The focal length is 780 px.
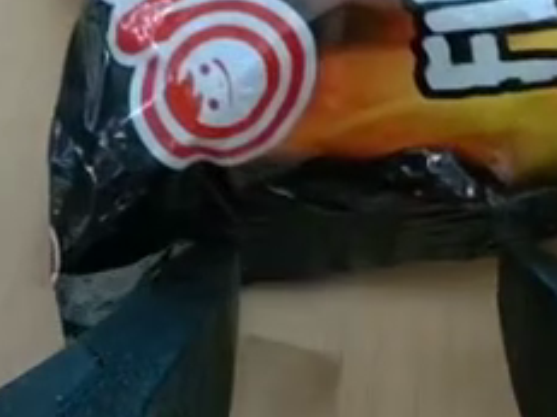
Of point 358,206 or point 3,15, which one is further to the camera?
point 3,15

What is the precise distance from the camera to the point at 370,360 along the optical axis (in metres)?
0.121

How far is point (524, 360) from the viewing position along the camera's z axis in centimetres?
9.7

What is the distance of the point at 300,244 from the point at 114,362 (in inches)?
1.61

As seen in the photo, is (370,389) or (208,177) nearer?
(208,177)

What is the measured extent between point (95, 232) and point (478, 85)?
50mm

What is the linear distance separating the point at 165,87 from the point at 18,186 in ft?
0.144

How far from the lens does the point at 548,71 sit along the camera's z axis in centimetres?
9.5

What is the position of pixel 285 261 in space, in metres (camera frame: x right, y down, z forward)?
(0.001, 0.007, 0.112)

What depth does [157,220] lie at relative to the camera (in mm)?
96

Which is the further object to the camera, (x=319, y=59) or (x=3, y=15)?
(x=3, y=15)

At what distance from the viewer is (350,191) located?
0.096 m

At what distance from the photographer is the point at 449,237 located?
0.113 m

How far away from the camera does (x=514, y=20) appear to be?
9.4 centimetres

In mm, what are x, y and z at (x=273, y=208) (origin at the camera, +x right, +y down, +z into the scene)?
(-1, 0, 97)

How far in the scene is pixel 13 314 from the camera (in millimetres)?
113

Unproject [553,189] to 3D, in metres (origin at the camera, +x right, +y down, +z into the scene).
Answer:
(0.037, -0.003, 0.104)

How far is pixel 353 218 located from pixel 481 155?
1.8 cm

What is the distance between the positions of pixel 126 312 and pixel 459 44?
0.049 meters

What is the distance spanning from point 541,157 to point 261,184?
0.119 feet

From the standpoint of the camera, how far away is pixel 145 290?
0.089 metres
